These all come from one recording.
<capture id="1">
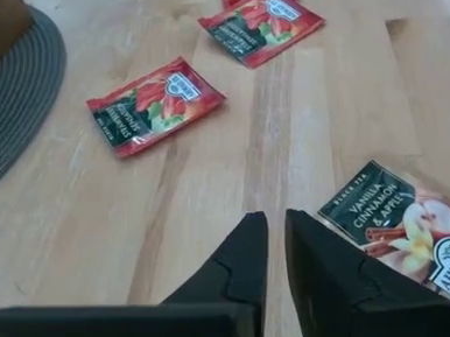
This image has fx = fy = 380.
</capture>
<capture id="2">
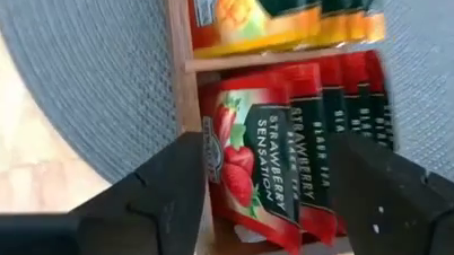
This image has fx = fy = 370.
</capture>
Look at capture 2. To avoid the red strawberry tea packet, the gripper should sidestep left.
